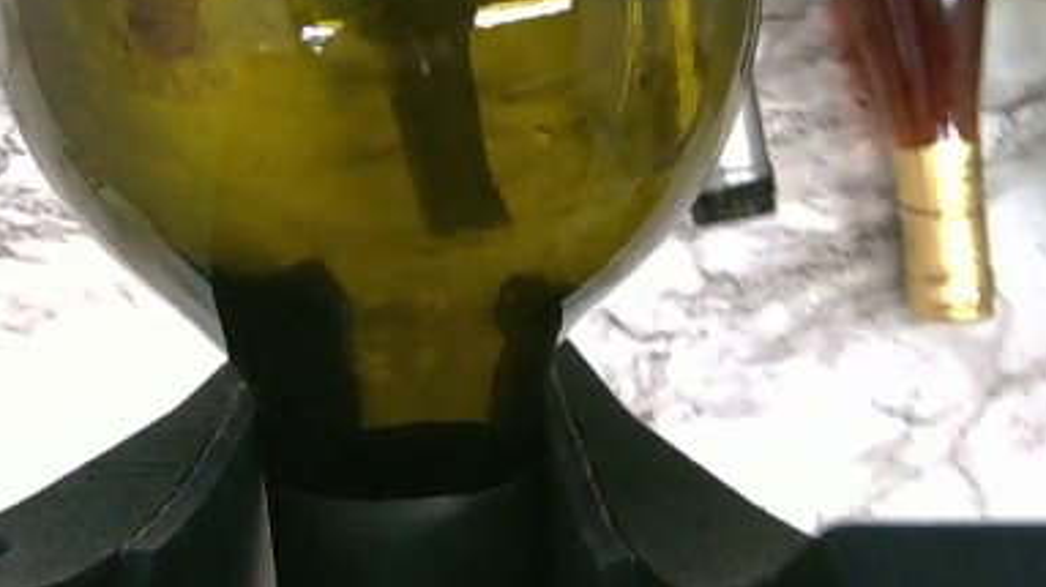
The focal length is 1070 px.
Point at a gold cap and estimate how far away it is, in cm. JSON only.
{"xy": [951, 279], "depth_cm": 37.0}
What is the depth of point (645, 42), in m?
0.084
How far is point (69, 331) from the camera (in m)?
0.339
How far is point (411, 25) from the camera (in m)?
0.076
